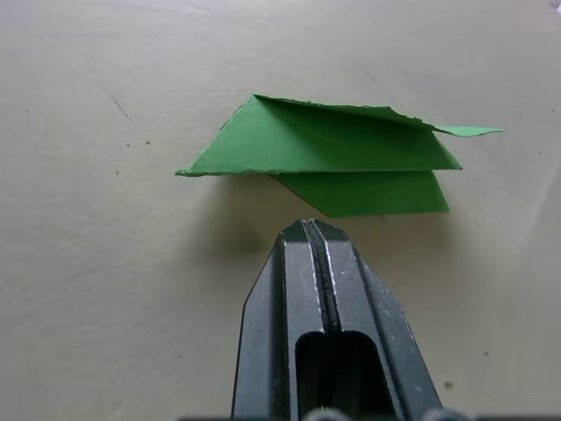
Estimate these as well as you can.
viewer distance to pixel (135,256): 10.4 cm
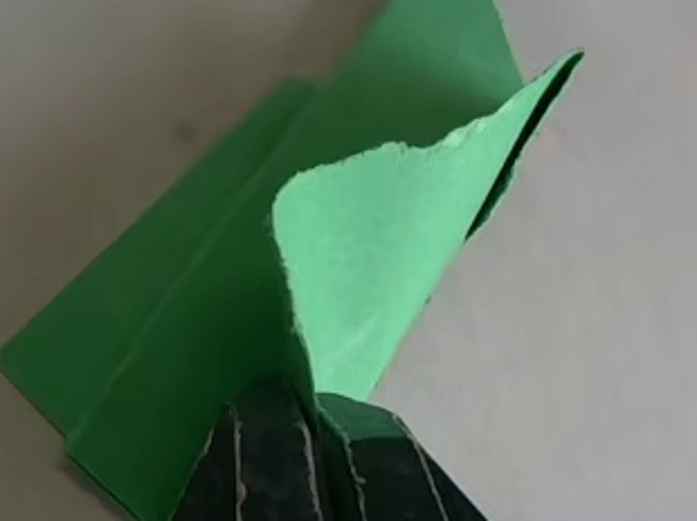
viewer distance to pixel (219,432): 8.7 cm
